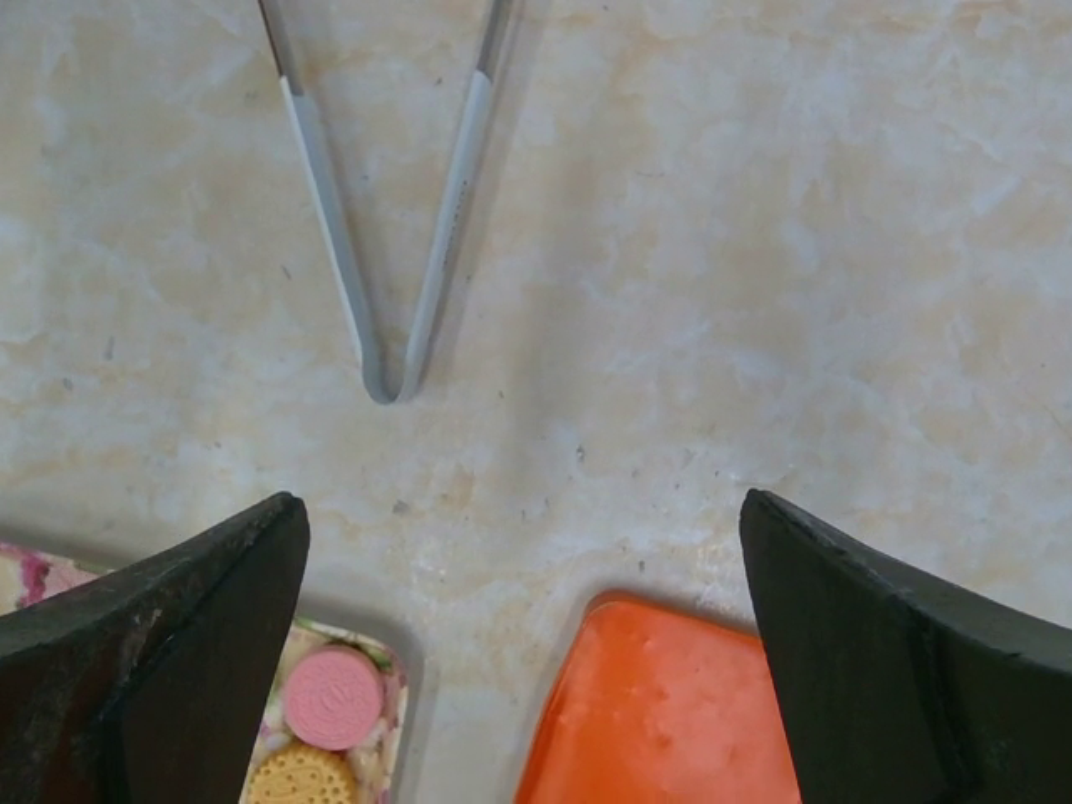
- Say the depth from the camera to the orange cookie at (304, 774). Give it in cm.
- From the viewpoint of this photo, the orange cookie at (304, 774) is 31.5 centimeters away.
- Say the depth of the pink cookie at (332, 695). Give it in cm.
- From the viewpoint of this photo, the pink cookie at (332, 695) is 31.8 centimeters away.
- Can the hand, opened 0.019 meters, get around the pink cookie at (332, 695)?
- No
